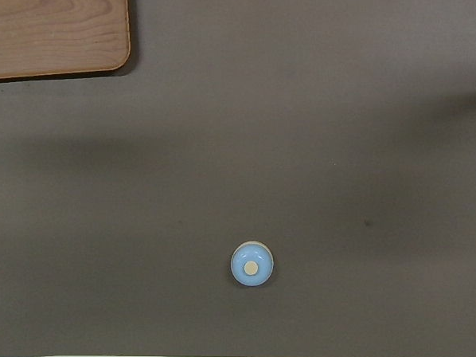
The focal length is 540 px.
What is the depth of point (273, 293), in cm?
82.5
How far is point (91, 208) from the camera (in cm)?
84.0
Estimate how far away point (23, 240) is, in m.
0.820
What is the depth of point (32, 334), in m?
0.813
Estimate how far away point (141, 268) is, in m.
0.832
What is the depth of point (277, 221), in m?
0.838
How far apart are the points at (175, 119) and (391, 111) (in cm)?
33.8
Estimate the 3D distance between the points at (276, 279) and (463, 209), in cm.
30.8
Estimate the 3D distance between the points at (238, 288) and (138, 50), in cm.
40.0
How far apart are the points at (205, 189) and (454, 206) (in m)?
0.387
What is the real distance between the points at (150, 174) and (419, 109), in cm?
43.2
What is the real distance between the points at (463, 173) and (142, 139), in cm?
50.3
